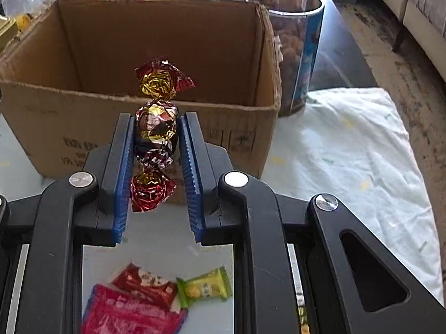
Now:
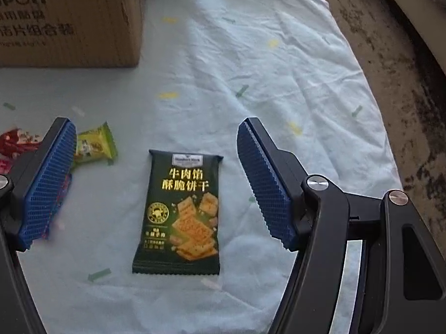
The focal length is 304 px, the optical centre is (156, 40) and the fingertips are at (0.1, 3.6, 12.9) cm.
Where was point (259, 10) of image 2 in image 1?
[354, 148]
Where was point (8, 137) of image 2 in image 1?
[130, 277]
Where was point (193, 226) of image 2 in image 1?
out of view
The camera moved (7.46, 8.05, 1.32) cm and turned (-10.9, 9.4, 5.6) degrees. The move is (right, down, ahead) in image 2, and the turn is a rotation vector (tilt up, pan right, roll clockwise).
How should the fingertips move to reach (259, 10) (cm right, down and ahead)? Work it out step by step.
Same point in image 1: (354, 148)
Lens distortion: too large to triangulate
Estimated depth: about 32.2 cm
Right of the camera: about 11.4 cm
Down from the camera: about -3.4 cm
Offset = (right, down, depth) - fingertips = (11.4, -3.4, 32.2) - (0.1, 3.6, 12.9) = (11.3, -7.0, 19.3) cm
Would closing now pinch that exact spot? no
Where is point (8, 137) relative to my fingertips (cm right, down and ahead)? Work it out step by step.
Same point in image 1: (130, 277)
Lens distortion: too large to triangulate
Estimated depth: about 20.2 cm
Right of the camera: about -11.2 cm
Down from the camera: about 7.4 cm
Offset = (right, down, depth) - fingertips = (-11.2, 7.4, 20.2) - (0.1, 3.6, 12.9) = (-11.3, 3.8, 7.3) cm
Would closing now pinch that exact spot? no
